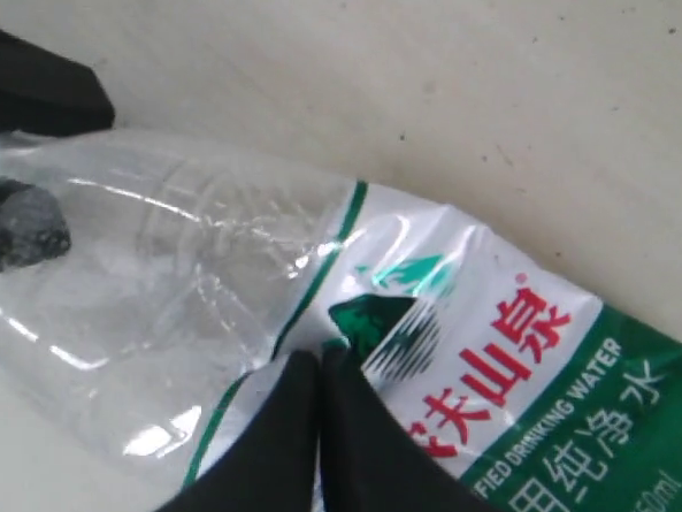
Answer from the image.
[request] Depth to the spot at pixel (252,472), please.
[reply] ~7.3 centimeters
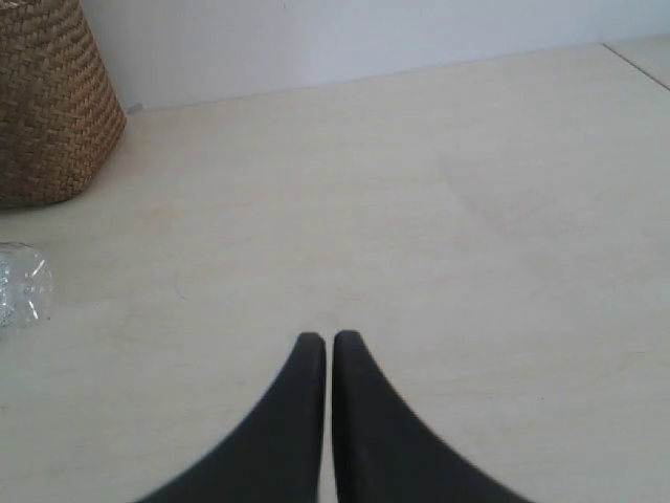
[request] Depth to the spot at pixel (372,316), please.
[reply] ~32.3 centimeters
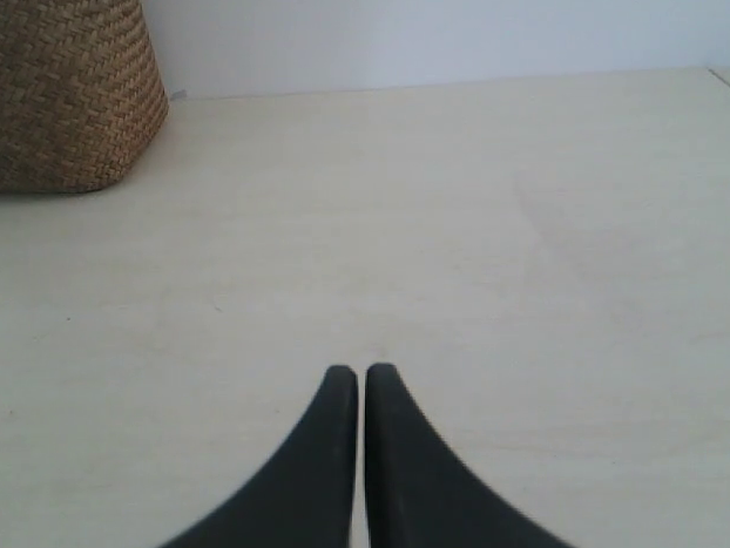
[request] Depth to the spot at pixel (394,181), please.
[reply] ~47.0 centimeters
